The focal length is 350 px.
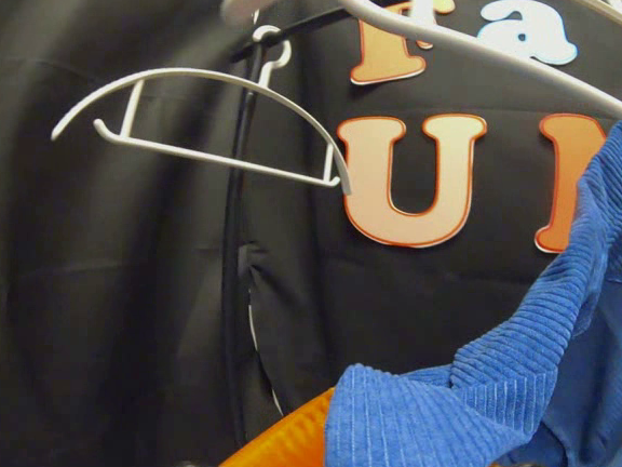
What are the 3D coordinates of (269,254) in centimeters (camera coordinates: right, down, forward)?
(-10.3, 5.9, 84.4)

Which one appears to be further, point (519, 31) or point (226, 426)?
point (226, 426)

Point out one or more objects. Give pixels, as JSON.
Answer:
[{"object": "white hanger", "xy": [537, 65]}]

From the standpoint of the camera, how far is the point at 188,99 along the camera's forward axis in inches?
27.42

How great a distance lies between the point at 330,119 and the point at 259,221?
1.058ft

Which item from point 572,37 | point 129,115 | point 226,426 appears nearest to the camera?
point 129,115

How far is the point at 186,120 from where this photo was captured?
69.8 cm

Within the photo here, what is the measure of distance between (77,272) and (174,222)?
9.95 inches

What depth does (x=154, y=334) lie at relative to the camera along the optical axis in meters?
0.61

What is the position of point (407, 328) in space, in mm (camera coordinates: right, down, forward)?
(201, 232, 693)

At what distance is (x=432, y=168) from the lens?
0.64 m

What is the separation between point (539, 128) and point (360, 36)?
47.9 cm

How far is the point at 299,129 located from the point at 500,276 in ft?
1.93

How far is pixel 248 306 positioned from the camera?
838 mm

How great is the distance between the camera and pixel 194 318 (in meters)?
0.71

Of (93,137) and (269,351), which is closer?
(93,137)

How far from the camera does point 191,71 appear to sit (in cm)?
26.0

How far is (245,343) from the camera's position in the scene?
807mm
